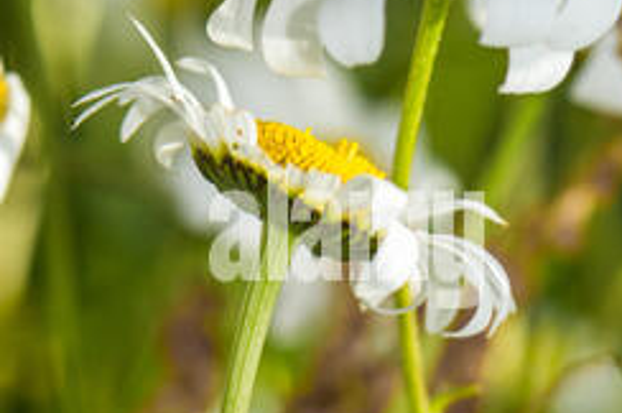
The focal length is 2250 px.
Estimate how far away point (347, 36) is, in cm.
17.7
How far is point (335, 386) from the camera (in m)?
0.27
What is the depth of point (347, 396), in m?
0.27
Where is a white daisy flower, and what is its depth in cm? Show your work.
Position in the image: (322, 197)
Endpoints: (98, 90), (511, 309)
Apparent size = √((511 - 98)² + (309 - 90)²) = 467 px
Actual size ≈ 3.8 cm
Depth = focal length × actual size / apparent size = 2250 × 3.8 / 467 = 18.3 cm
